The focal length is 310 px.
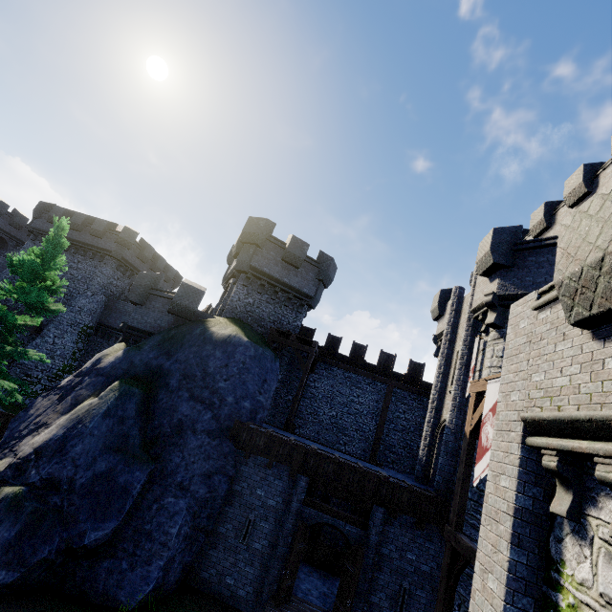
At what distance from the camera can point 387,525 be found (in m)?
11.6

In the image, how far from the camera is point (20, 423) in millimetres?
12656

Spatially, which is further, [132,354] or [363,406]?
[363,406]

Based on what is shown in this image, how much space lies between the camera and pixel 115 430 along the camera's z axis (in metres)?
11.3

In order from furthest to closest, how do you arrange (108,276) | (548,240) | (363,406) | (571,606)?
(108,276)
(363,406)
(548,240)
(571,606)

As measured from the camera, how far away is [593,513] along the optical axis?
4.10m

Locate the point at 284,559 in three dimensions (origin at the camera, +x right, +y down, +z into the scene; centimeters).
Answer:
(-80, 941, 1134)

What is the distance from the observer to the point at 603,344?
4129 mm

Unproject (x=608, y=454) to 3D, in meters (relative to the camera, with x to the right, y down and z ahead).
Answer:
(3.63, 1.79, 3.67)

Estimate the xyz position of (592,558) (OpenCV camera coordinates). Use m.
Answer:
(3.68, 3.25, 3.93)

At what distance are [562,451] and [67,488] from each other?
42.9 feet

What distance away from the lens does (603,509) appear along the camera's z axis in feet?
13.1

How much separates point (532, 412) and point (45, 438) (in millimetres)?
14520

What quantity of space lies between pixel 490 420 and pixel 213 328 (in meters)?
12.9

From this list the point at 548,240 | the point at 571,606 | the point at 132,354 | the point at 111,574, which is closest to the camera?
the point at 571,606

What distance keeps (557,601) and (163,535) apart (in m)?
11.1

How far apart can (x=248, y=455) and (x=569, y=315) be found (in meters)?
11.5

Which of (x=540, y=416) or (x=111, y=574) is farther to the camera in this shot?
(x=111, y=574)

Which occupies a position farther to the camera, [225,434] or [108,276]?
[108,276]

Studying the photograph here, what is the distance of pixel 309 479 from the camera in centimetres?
1220

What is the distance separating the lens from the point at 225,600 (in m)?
11.1

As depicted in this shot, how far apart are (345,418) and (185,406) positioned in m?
10.4

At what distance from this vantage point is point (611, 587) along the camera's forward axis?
11.8 ft
